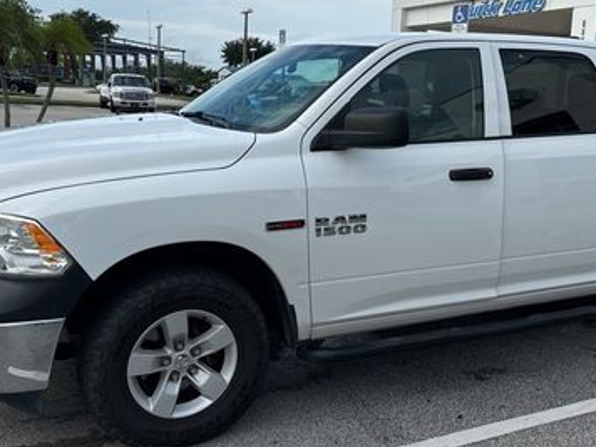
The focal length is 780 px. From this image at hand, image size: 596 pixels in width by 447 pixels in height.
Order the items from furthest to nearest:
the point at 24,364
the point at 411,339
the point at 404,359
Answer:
the point at 404,359 > the point at 411,339 > the point at 24,364

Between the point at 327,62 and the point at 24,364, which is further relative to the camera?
the point at 327,62

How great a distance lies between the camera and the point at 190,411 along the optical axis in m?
3.57

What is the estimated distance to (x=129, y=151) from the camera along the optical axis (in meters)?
3.45

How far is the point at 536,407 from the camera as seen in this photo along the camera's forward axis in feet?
13.2

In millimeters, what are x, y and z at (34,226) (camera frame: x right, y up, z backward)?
(-1029, -10, -3149)

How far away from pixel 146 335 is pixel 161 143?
2.82 feet

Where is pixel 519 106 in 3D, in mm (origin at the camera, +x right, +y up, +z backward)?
(1224, 647, -4175)

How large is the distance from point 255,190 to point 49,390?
1.67 metres

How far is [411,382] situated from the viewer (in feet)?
14.4

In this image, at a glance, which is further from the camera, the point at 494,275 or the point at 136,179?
the point at 494,275

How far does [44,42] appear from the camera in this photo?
67.9ft

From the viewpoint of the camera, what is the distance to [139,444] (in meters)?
3.49

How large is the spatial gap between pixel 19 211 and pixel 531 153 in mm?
2565

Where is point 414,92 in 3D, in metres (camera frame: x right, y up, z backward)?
(0.60, 0.67, -3.95)

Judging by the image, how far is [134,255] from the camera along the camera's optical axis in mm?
3355

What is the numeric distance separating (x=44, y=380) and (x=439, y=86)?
2.34 m

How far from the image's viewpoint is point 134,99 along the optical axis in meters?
34.2

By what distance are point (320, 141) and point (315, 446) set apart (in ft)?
4.62

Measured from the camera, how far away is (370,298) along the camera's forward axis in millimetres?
3833

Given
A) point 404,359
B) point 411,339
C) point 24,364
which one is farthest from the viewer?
point 404,359

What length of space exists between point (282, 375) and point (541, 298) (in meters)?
1.54

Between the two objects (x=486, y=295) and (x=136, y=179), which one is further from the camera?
(x=486, y=295)
